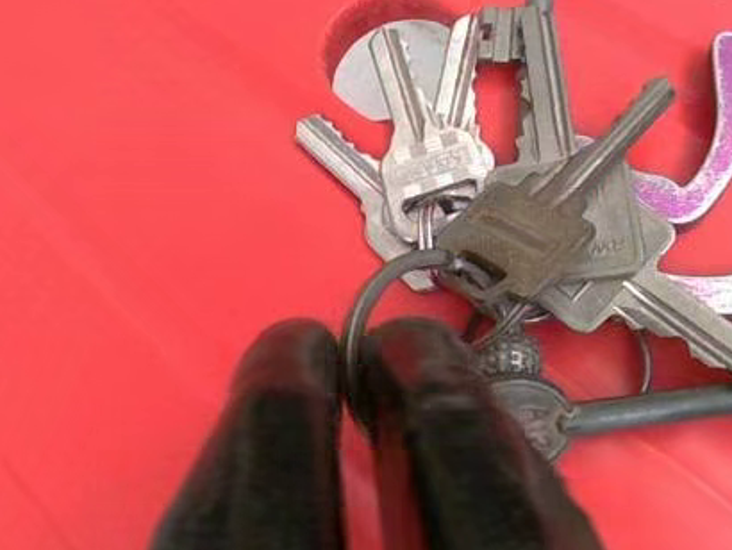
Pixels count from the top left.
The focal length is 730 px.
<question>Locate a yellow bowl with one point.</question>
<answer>Not found</answer>
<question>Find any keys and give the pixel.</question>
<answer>x=540, y=227</answer>
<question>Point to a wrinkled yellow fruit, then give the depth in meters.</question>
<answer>Not in the image</answer>
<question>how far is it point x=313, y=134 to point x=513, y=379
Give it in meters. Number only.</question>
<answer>0.061</answer>
